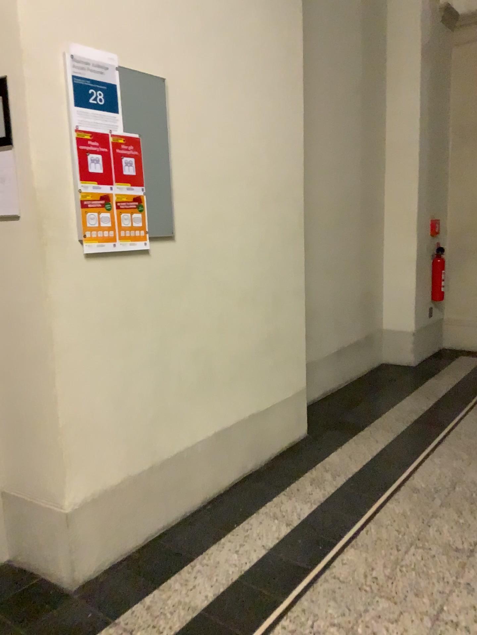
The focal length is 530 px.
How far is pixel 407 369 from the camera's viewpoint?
181 inches

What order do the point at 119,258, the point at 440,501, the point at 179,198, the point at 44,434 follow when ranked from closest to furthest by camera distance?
the point at 44,434 → the point at 119,258 → the point at 179,198 → the point at 440,501

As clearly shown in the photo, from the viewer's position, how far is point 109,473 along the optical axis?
2.00 m

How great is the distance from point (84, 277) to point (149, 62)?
0.87 metres

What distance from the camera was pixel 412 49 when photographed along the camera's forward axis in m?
4.21

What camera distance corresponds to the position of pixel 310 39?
135 inches

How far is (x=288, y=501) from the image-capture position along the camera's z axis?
2402 mm

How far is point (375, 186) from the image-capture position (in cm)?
439

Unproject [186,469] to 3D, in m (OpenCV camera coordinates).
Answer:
(-0.23, 0.71, 2.35)

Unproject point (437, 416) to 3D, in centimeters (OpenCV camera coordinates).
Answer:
(127, 68, 335)

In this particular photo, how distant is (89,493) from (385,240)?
132 inches

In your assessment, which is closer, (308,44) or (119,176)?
(119,176)

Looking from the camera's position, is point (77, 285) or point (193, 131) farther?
point (193, 131)

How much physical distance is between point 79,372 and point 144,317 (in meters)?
0.36

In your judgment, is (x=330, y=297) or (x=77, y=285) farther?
(x=330, y=297)

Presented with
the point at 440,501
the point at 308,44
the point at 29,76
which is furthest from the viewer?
the point at 308,44

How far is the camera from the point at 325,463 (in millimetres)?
2758

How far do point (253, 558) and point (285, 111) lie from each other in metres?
2.16

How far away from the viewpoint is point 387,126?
4.30 meters

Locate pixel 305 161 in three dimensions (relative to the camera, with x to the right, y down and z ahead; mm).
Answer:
(451, -990, 3477)

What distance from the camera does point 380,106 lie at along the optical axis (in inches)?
169

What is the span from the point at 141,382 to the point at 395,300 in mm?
3054

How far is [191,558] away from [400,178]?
3504mm
